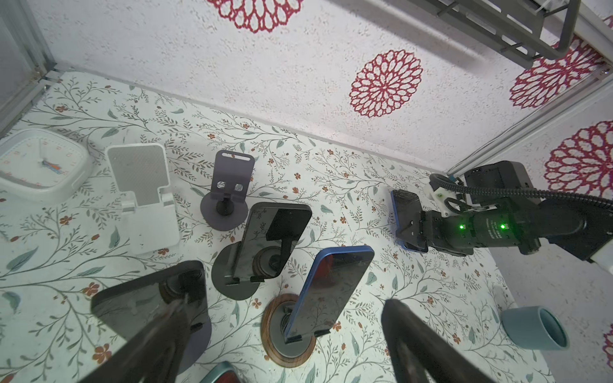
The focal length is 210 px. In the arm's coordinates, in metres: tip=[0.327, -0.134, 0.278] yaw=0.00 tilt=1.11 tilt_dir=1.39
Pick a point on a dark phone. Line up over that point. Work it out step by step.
Dark phone: at (143, 298)
Spot straight below the gripper: (225, 335)
Offset right in the image: about -0.076 m
Offset up in the image: about 0.013 m
Image right, in the arm's axes = (cos(yaw), sin(yaw)) = (cos(0.00), sin(0.00)) = (1.000, 0.000)
Image up, in the arm's axes = (-sin(yaw), cos(yaw)) = (0.000, 1.000)
Move = offset right * image right + offset up * image up = -0.076 * (1.000, 0.000) + 0.013 * (0.000, 1.000) = (-0.076, 0.013) m
Target = tip + move = (0.327, -0.134) + (-0.076, 0.013) = (0.251, -0.121) m
Length of the move = sqrt((-0.076)^2 + 0.013^2) = 0.077 m
Lined up before moving (within 0.02 m)? 0.077 >= 0.02, so no
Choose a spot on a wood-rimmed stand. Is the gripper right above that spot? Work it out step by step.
Wood-rimmed stand: at (275, 345)
Spot straight below the gripper: (225, 335)
Offset right in the image: about 0.071 m
Offset up in the image: about -0.010 m
Image right, in the arm's axes = (cos(yaw), sin(yaw)) = (cos(0.00), sin(0.00)) = (1.000, 0.000)
Image up, in the arm's axes = (-sin(yaw), cos(yaw)) = (0.000, 1.000)
Move = offset right * image right + offset up * image up = 0.071 * (1.000, 0.000) + (-0.010) * (0.000, 1.000) = (0.071, -0.010) m
Target = tip + move = (0.327, -0.134) + (0.071, -0.010) = (0.398, -0.144) m
Length of the move = sqrt(0.071^2 + (-0.010)^2) = 0.072 m
Lined up (within 0.02 m)? 0.072 >= 0.02, so no
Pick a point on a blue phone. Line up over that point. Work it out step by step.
Blue phone: at (331, 288)
Spot straight below the gripper: (225, 335)
Offset right in the image: about 0.092 m
Offset up in the image: about 0.038 m
Image right, in the arm's axes = (cos(yaw), sin(yaw)) = (cos(0.00), sin(0.00)) = (1.000, 0.000)
Image up, in the arm's axes = (-sin(yaw), cos(yaw)) = (0.000, 1.000)
Move = offset right * image right + offset up * image up = 0.092 * (1.000, 0.000) + 0.038 * (0.000, 1.000) = (0.092, 0.038) m
Target = tip + move = (0.327, -0.134) + (0.092, 0.038) = (0.419, -0.096) m
Length of the move = sqrt(0.092^2 + 0.038^2) = 0.100 m
Lined up before moving (within 0.02 m)? 0.100 >= 0.02, so no
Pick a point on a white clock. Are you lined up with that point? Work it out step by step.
White clock: at (40, 164)
Spot straight below the gripper: (225, 335)
Offset right in the image: about -0.291 m
Offset up in the image: about 0.186 m
Image right, in the arm's axes = (cos(yaw), sin(yaw)) = (cos(0.00), sin(0.00)) = (1.000, 0.000)
Image up, in the arm's axes = (-sin(yaw), cos(yaw)) = (0.000, 1.000)
Move = offset right * image right + offset up * image up = -0.291 * (1.000, 0.000) + 0.186 * (0.000, 1.000) = (-0.291, 0.186) m
Target = tip + move = (0.327, -0.134) + (-0.291, 0.186) = (0.036, 0.052) m
Length of the move = sqrt((-0.291)^2 + 0.186^2) = 0.345 m
Lined up (within 0.02 m)? 0.345 >= 0.02, so no
